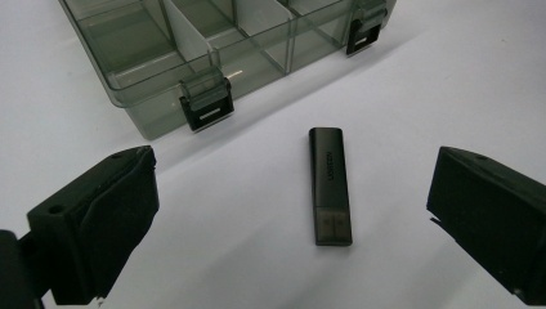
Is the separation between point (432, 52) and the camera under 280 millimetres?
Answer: Yes
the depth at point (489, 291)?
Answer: 11.9 centimetres
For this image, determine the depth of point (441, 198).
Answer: 7.4 centimetres
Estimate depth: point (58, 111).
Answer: 16.6 centimetres
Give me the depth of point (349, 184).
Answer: 14.5 centimetres
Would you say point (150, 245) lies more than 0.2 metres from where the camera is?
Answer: No
